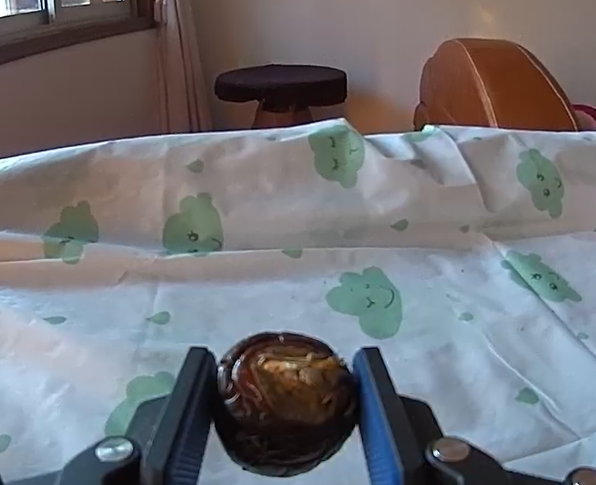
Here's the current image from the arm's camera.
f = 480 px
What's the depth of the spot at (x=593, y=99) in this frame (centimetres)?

Roughly 210.3 centimetres.

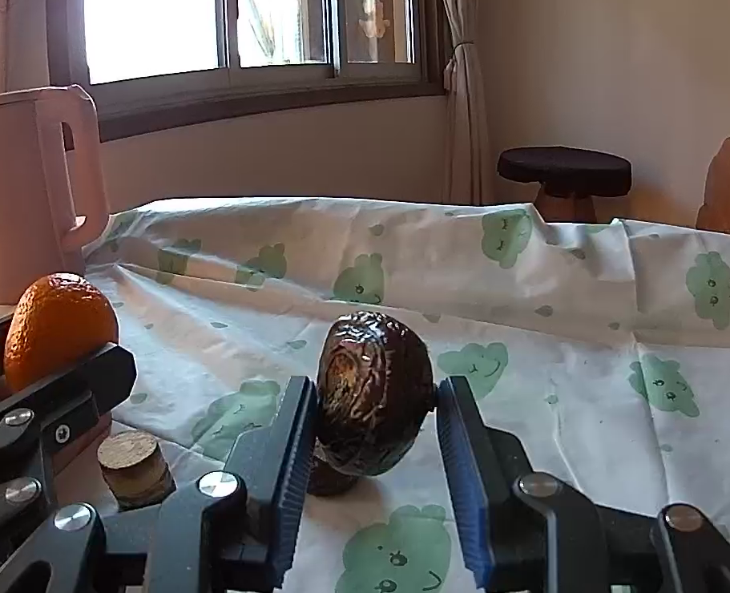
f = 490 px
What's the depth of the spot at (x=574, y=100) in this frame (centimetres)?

Roughly 213.4 centimetres.

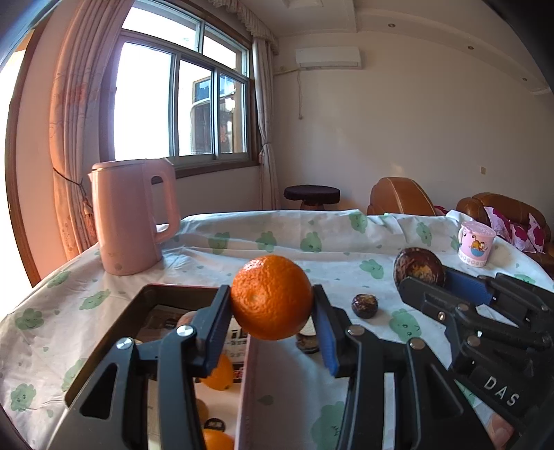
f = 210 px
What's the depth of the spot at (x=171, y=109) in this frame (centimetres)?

Roughly 118.3 centimetres.

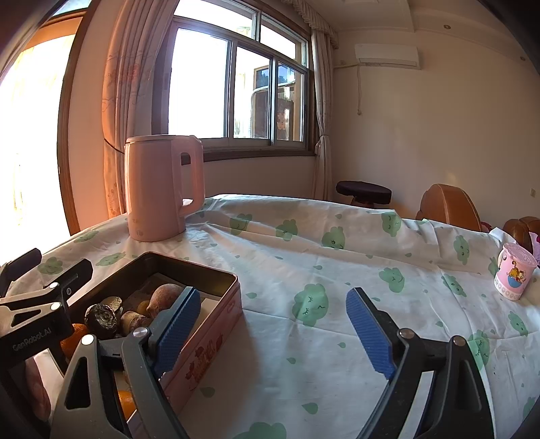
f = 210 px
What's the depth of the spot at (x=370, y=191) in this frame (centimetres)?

Roughly 180.1 centimetres.

